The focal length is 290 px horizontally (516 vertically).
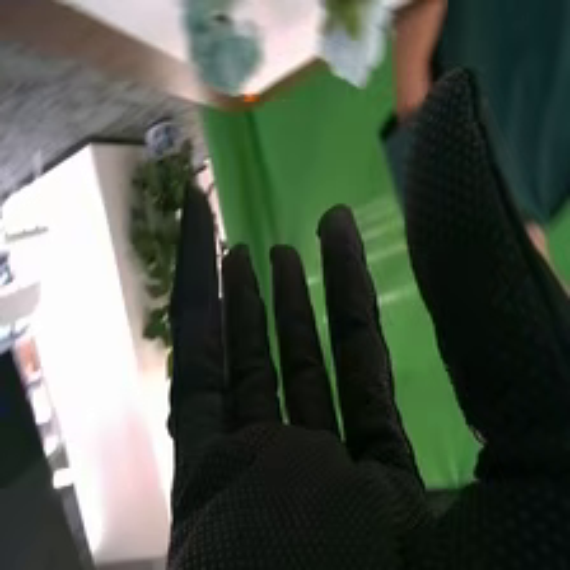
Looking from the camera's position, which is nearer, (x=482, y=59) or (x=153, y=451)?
(x=482, y=59)

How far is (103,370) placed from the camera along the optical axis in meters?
2.327

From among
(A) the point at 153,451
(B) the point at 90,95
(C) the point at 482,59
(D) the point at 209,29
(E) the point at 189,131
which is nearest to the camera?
(D) the point at 209,29

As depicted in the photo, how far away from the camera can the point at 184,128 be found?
2.865m

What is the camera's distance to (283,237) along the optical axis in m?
1.327

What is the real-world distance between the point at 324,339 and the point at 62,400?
2346mm

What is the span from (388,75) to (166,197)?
6.771ft

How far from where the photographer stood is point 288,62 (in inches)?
10.95

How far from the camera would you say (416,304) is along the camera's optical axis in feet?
4.169

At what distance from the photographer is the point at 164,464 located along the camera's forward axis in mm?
2415

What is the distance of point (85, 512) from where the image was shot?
2.487 meters

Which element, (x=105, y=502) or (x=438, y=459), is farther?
(x=105, y=502)

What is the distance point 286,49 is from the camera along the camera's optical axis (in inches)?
9.97

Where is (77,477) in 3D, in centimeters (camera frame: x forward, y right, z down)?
(245.8, -181.2, 94.2)

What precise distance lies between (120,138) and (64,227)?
0.624 metres

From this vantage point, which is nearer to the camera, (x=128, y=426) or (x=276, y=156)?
(x=276, y=156)

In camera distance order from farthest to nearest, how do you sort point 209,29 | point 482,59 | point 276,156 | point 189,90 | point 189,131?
1. point 189,131
2. point 276,156
3. point 482,59
4. point 189,90
5. point 209,29

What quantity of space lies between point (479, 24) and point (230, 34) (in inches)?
25.36

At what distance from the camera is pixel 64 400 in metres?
2.393

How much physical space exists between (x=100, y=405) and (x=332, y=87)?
7.642ft

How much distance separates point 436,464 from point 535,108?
101.8 centimetres

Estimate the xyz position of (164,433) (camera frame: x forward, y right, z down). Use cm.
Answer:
(246.1, -106.1, 72.9)

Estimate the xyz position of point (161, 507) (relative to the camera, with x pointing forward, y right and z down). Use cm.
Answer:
(240.3, -106.0, 106.3)
